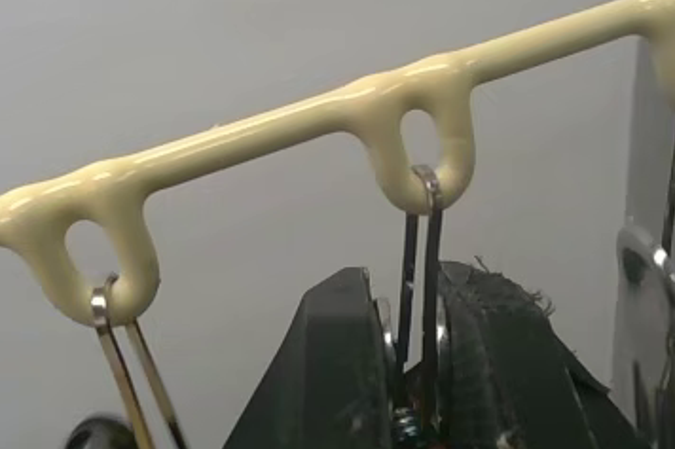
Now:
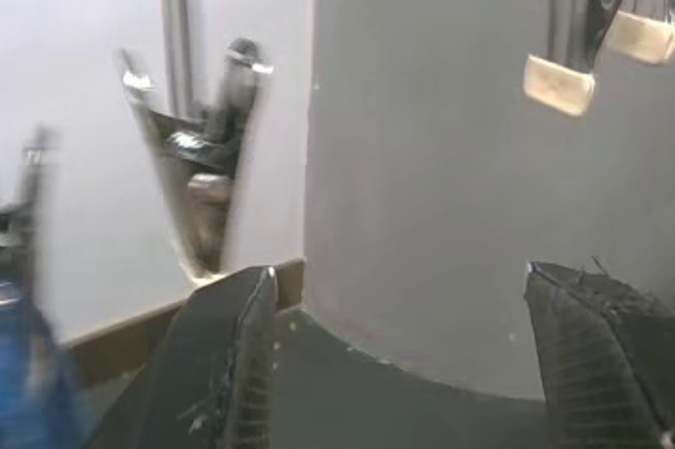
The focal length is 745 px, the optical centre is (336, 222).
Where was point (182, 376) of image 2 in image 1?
on the gripper
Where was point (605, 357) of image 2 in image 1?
on the gripper
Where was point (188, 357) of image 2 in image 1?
on the gripper
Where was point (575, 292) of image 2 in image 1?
on the gripper
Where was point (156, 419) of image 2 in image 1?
on the gripper
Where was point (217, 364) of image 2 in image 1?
on the gripper
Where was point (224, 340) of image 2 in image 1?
on the gripper
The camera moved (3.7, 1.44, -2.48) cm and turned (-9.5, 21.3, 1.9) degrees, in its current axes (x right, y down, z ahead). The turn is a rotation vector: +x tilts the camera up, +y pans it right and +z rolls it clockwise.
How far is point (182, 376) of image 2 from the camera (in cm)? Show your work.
Same point in image 1: it moves with the camera, so can't triangulate
Depth by eye ≈ 7.0 cm
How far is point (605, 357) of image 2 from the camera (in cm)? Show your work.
Same point in image 1: it moves with the camera, so can't triangulate
Depth by eye ≈ 7.5 cm
